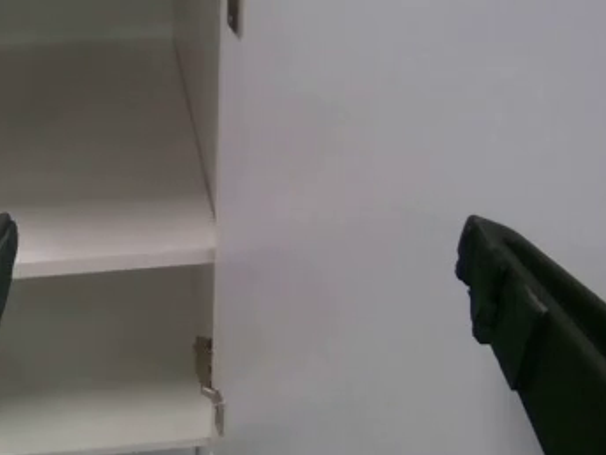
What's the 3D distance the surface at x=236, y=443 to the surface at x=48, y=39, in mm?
559 millimeters
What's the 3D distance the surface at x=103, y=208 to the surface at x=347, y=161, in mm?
320 millimeters
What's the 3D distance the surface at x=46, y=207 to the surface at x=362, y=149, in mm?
359 millimeters
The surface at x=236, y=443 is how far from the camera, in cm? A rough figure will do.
52 centimeters
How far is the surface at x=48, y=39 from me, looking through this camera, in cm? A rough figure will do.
72 centimeters
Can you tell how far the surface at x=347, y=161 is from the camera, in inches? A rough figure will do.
9 inches
